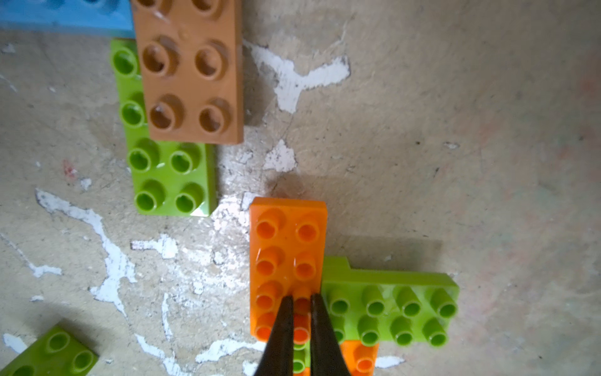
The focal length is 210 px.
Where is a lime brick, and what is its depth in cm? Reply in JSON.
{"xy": [399, 307], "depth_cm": 9.5}
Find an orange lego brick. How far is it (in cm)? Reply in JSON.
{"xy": [188, 34], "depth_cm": 6.6}
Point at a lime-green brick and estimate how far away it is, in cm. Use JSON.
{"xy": [172, 167], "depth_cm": 8.3}
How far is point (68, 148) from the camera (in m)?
0.095
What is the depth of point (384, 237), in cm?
11.0
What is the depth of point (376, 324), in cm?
9.9
